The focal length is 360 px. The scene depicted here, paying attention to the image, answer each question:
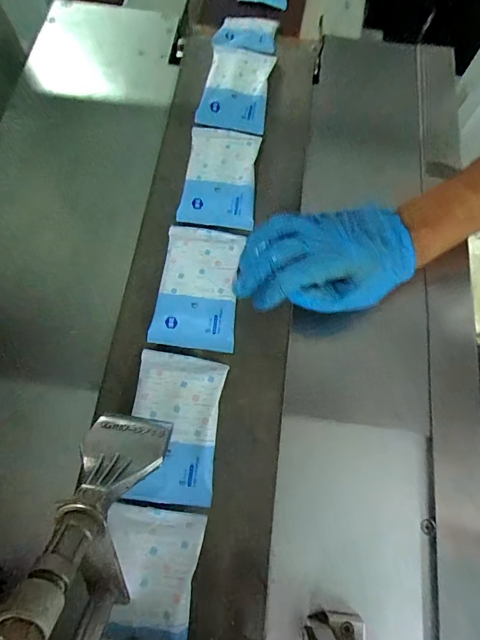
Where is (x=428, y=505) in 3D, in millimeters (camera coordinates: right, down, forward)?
(176, 174, 340)

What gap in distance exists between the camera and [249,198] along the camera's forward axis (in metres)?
0.417

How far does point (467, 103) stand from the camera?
0.529 meters

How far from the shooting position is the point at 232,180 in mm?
420

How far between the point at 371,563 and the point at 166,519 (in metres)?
0.188

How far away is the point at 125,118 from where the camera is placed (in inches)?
18.88

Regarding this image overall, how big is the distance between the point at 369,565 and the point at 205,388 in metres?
0.217

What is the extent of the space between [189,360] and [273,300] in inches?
4.04

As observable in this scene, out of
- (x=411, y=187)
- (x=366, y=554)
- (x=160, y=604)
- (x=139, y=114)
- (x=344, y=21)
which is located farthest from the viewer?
(x=344, y=21)

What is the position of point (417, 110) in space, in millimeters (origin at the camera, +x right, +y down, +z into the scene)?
(271, -320, 554)

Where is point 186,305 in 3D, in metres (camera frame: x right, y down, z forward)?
(-0.055, -0.015, 0.372)

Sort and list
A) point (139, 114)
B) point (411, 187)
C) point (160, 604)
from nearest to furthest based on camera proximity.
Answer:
point (160, 604) → point (139, 114) → point (411, 187)

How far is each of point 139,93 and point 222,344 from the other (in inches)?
13.95

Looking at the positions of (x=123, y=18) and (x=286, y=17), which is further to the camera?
(x=286, y=17)

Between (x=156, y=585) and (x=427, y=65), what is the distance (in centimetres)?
71.5

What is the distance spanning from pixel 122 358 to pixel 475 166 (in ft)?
1.319

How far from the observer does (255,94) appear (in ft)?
1.522

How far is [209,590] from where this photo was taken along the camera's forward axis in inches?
11.86

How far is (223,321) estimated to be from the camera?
0.373m

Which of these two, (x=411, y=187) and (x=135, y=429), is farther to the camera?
(x=411, y=187)

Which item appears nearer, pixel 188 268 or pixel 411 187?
pixel 188 268

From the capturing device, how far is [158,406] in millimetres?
338

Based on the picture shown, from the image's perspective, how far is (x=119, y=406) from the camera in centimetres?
36.5
